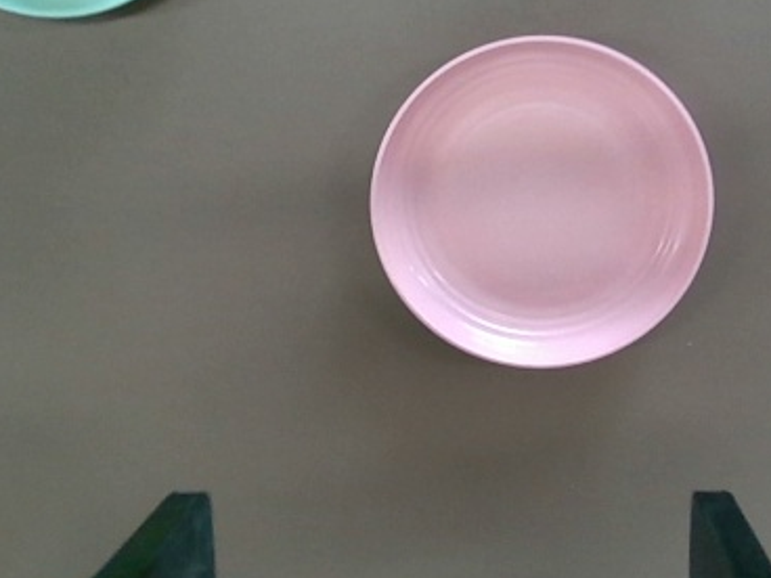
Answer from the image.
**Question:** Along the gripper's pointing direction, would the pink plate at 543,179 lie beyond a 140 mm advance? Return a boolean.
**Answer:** True

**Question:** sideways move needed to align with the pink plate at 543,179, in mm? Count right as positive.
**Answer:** 33

